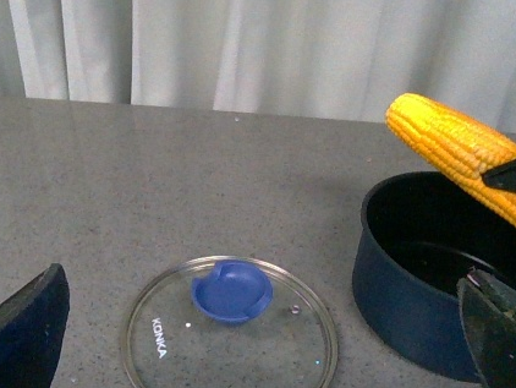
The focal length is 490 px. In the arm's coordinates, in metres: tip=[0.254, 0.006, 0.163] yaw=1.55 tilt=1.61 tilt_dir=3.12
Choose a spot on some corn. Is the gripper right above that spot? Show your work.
Corn: pixel (461, 145)
Where the gripper would land: below the picture
Offset right in the picture ≈ 0.174 m
Offset up in the picture ≈ 0.242 m
Picture right, in the arm's axes = (cos(yaw), sin(yaw)) = (cos(1.55), sin(1.55)) = (0.021, 1.000)
Picture up, in the arm's axes = (-sin(yaw), cos(yaw)) = (-1.000, 0.021)
Move = offset right · picture right + offset up · picture up = 0.174 · (0.021, 1.000) + 0.242 · (-1.000, 0.021) = (-0.238, 0.179) m
New position = tip + move = (0.254, 0.006) + (-0.238, 0.179) = (0.016, 0.185) m
Distance to move = √((-0.238)² + 0.179²) = 0.298 m
Lined up (within 0.02 m)? 0.298 ≥ 0.02, so no
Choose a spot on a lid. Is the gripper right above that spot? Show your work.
Lid: pixel (243, 376)
Where the gripper would land: below the picture
Offset right in the picture ≈ 0.021 m
Offset up in the picture ≈ 0.169 m
Picture right, in the arm's axes = (cos(yaw), sin(yaw)) = (cos(1.55), sin(1.55)) = (0.021, 1.000)
Picture up, in the arm's axes = (-sin(yaw), cos(yaw)) = (-1.000, 0.021)
Move = offset right · picture right + offset up · picture up = 0.021 · (0.021, 1.000) + 0.169 · (-1.000, 0.021) = (-0.169, 0.025) m
New position = tip + move = (0.254, 0.006) + (-0.169, 0.025) = (0.085, 0.031) m
Distance to move = √((-0.169)² + 0.025²) = 0.171 m
Lined up (within 0.02 m)? 0.171 ≥ 0.02, so no
